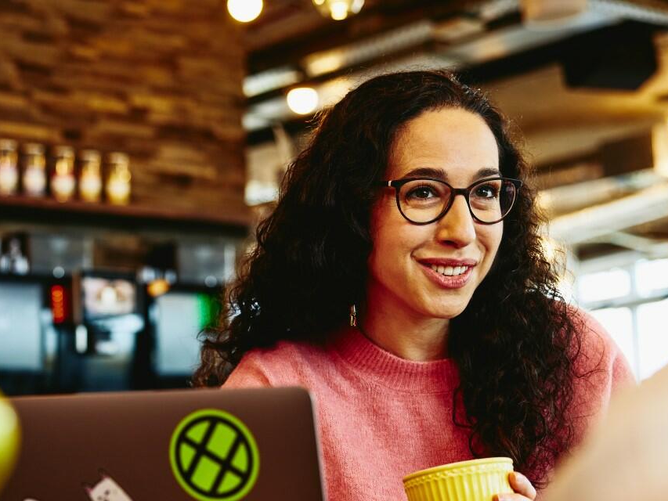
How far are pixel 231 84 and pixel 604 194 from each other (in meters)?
6.25

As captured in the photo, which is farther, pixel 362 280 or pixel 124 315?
pixel 124 315

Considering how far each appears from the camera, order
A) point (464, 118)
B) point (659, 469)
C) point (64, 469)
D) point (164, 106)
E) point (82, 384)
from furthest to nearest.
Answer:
point (164, 106)
point (82, 384)
point (464, 118)
point (64, 469)
point (659, 469)

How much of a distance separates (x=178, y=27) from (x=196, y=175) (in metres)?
0.84

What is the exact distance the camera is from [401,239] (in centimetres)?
160

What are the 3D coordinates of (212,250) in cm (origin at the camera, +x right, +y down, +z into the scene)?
(-62, 0, 515)

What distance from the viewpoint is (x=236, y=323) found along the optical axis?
5.82 ft

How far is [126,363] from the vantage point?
15.5 ft

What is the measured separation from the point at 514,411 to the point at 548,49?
231 inches

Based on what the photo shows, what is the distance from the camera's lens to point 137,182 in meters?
5.35

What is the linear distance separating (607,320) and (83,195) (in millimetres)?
11229

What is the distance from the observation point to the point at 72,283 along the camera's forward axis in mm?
4505

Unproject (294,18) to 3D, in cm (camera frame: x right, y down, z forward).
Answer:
(-28, -167, 720)

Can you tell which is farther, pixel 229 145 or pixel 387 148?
pixel 229 145

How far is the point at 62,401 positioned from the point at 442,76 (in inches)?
42.6

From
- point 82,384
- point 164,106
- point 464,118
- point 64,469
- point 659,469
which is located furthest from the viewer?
point 164,106

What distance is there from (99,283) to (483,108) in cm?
319

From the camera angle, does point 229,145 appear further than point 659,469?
Yes

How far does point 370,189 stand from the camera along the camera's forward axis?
5.44ft

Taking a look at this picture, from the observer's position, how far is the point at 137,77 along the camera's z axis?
5406mm

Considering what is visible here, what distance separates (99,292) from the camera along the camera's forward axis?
460 centimetres

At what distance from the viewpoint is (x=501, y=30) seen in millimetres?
6482

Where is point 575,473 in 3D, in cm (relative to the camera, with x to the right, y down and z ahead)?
(11, 10, 44)
